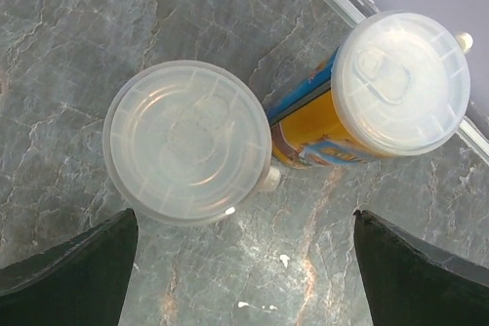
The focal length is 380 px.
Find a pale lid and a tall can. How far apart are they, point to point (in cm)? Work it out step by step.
Pale lid: pixel (186, 135), depth ≈ 14.7 cm
Tall can: pixel (388, 96), depth ≈ 16.9 cm
Difference across the image ≈ 8.9 cm
Depth difference = 16.9 - 14.7 = 2.2 cm
Distance = sqrt(difference across the image^2 + depth difference^2) = sqrt(8.9^2 + 2.2^2) = 9.2 cm
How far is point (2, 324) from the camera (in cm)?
6.8
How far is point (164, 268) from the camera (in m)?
0.285
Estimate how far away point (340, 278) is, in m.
0.312
